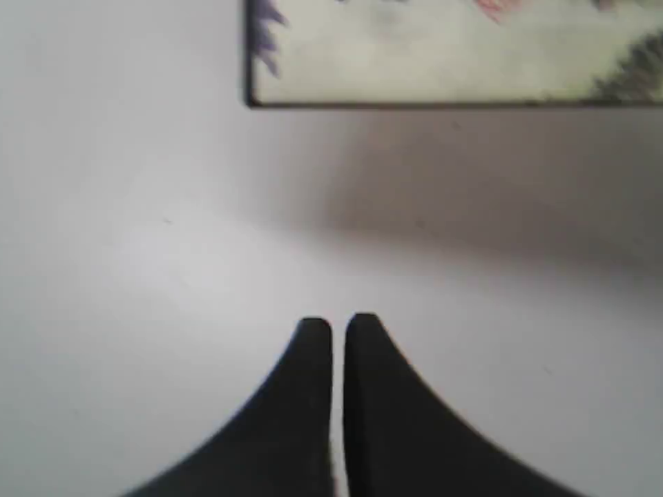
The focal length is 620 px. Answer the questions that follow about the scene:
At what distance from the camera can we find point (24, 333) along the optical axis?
0.192 metres

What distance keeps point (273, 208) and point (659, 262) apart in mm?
139

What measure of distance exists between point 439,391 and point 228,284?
0.076m

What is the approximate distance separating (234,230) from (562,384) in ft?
0.392

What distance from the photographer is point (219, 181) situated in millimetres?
212

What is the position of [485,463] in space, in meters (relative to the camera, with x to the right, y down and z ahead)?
(0.017, 0.023, 0.070)

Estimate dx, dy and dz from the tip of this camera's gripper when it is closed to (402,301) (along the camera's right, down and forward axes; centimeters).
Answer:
(2.3, -0.5, 8.5)

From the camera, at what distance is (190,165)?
0.212 m

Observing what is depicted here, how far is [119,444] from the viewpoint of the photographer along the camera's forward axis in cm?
18.3

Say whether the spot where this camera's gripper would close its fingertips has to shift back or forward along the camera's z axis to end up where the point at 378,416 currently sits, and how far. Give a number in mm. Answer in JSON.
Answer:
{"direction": "back", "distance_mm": 42}

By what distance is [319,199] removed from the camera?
212 mm

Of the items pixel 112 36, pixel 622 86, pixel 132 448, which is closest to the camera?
pixel 622 86

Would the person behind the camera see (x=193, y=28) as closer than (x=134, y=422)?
No

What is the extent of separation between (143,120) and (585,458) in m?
0.184

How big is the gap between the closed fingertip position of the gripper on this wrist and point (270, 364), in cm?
7.6

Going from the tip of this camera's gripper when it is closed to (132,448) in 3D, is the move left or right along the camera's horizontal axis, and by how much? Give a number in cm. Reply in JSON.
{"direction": "left", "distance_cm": 5.8}

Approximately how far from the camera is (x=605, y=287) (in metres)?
0.221

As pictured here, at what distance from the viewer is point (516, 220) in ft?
0.734

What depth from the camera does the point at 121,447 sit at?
183mm

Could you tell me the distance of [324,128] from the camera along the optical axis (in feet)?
0.724

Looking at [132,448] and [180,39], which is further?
[180,39]

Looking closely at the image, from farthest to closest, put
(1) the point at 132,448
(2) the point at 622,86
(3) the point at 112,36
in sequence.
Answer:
(3) the point at 112,36
(1) the point at 132,448
(2) the point at 622,86

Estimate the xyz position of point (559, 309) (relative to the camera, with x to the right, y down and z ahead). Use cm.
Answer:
(7.8, 2.1, 21.7)

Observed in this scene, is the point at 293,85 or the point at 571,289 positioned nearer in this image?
the point at 293,85

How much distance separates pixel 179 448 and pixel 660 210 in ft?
0.613

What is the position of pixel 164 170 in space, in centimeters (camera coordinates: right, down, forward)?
(-5.7, -2.6, 21.0)
